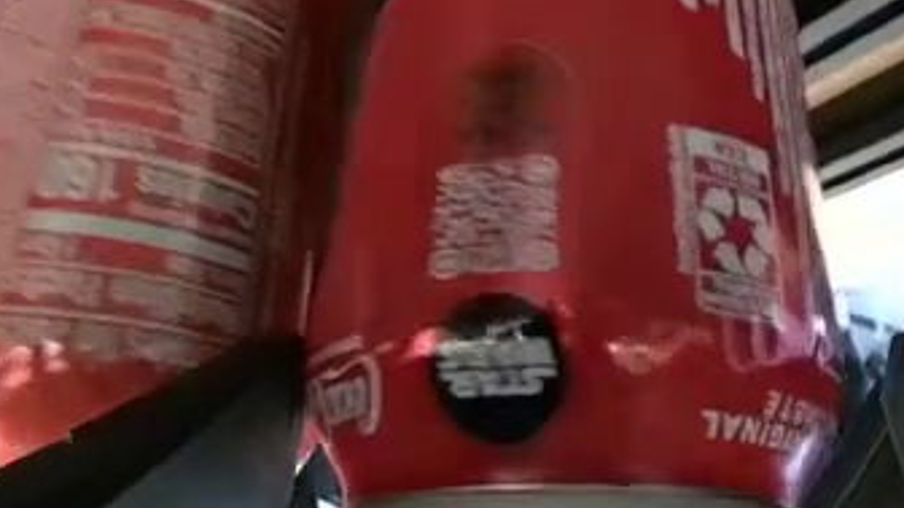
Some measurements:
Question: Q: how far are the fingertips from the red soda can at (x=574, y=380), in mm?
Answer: 26

